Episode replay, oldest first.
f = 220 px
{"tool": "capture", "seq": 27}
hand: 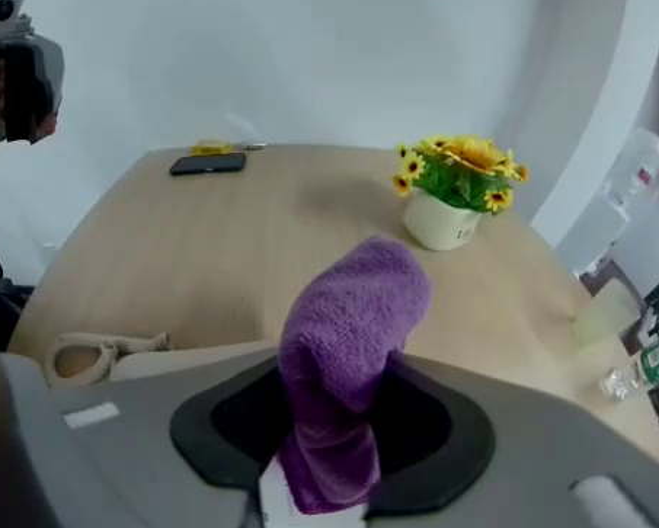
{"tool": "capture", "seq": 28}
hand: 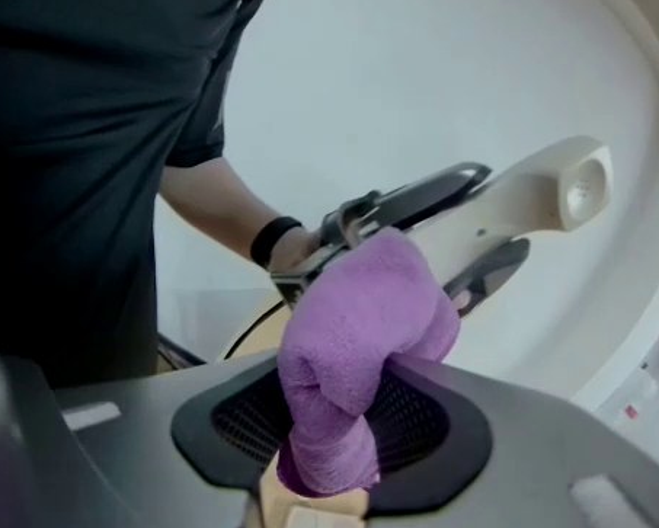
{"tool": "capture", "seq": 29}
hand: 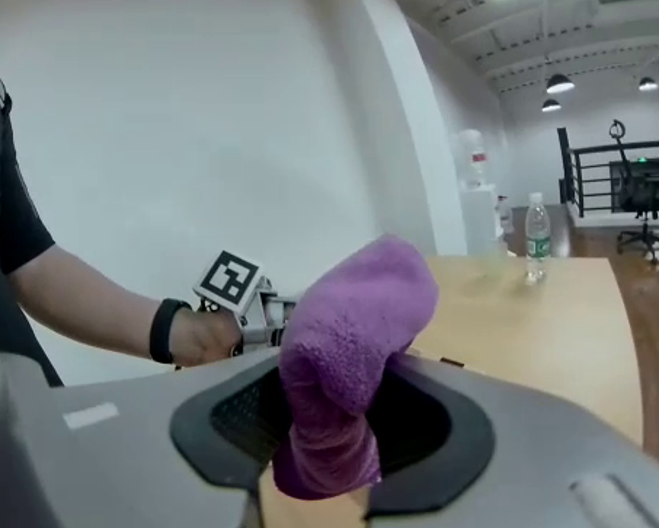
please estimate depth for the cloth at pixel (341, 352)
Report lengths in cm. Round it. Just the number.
8

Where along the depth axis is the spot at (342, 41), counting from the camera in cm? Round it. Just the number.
96

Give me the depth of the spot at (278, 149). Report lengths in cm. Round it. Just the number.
83

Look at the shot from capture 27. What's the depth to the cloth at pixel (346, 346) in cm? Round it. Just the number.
8

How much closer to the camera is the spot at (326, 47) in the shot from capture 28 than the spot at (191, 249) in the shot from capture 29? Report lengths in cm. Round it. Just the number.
22

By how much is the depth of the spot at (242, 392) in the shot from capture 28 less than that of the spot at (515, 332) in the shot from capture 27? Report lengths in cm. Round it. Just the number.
18

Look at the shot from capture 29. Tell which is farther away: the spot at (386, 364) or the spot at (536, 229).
spot at (536, 229)

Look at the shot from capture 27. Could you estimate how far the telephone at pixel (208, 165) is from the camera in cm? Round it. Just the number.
41

